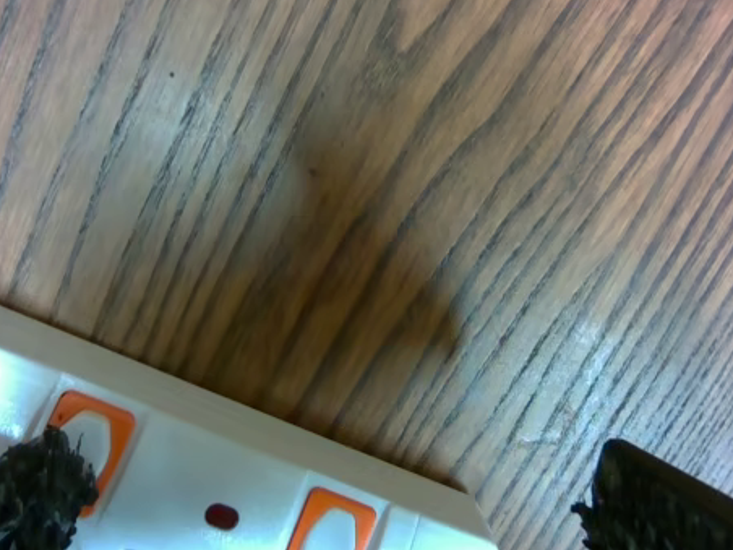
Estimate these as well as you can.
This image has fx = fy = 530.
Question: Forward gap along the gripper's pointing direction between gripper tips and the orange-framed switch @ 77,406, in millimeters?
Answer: 12

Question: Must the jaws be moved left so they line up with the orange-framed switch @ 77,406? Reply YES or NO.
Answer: YES

